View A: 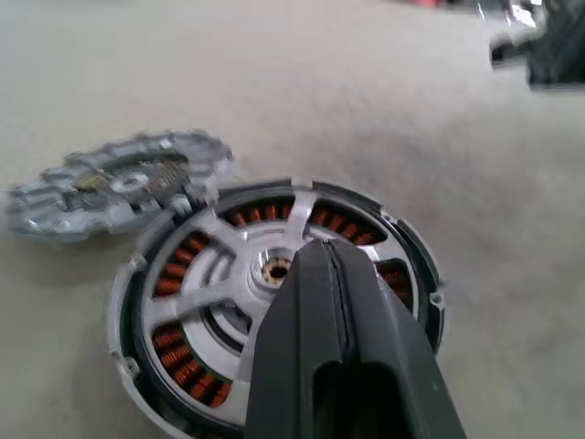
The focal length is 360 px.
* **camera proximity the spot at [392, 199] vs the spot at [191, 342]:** The spot at [191, 342]
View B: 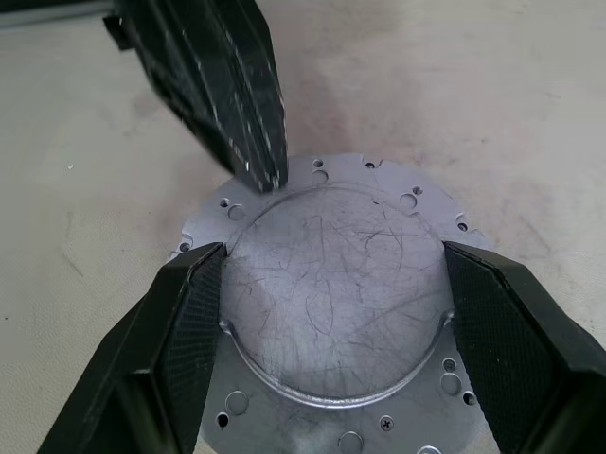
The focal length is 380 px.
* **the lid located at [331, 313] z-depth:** 94 millimeters
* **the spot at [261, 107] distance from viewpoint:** 99 millimeters
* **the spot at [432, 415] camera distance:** 85 millimeters
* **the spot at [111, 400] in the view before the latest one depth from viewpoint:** 111 millimeters
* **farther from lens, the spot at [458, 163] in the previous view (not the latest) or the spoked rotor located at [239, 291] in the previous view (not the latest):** The spot at [458, 163] in the previous view (not the latest)
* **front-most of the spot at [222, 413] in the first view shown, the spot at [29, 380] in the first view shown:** The spot at [222, 413] in the first view shown
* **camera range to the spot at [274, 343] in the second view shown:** 91 millimeters
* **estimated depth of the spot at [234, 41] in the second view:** 96 millimeters
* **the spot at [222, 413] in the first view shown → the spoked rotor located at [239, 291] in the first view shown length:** 34 millimeters
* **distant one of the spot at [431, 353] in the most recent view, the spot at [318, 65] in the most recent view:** The spot at [318, 65] in the most recent view
